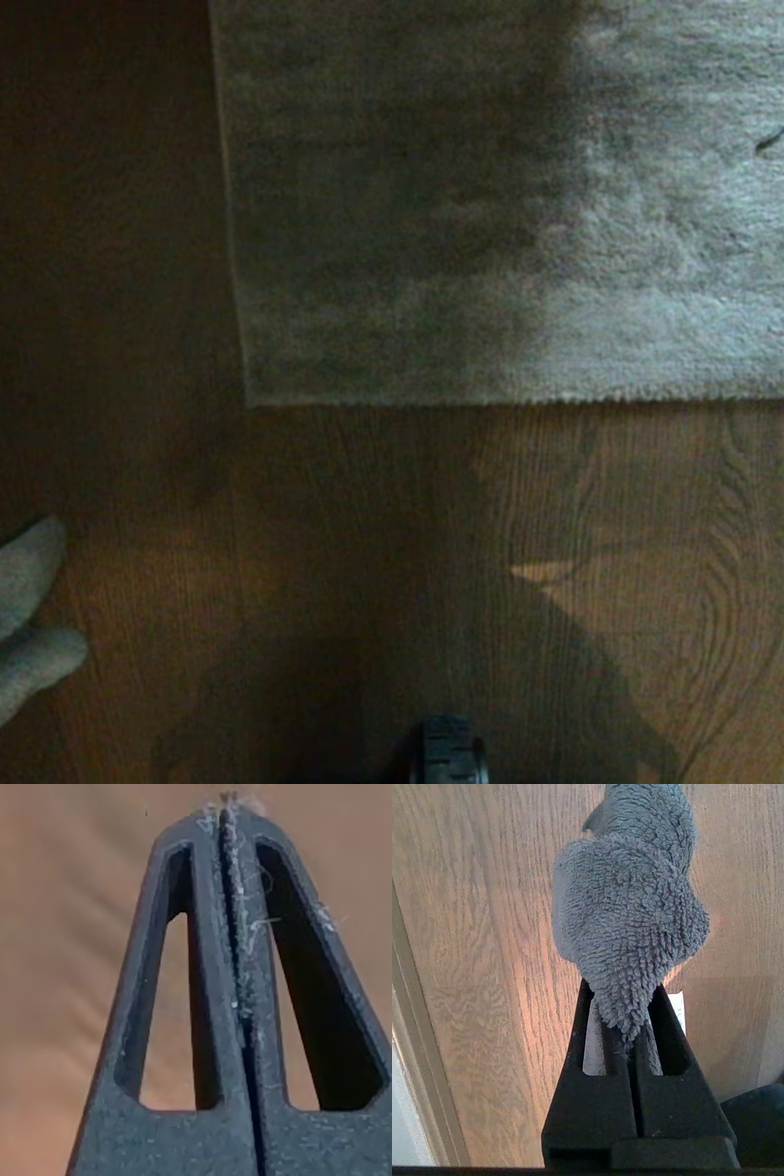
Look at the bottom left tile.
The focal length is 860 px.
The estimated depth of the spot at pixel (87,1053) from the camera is 31.9 centimetres.
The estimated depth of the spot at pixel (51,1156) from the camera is 34.0 centimetres.
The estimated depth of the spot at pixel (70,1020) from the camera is 31.2 centimetres.
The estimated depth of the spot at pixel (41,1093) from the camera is 32.5 centimetres.
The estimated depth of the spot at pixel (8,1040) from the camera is 31.3 centimetres.
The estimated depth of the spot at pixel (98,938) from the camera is 29.6 centimetres.
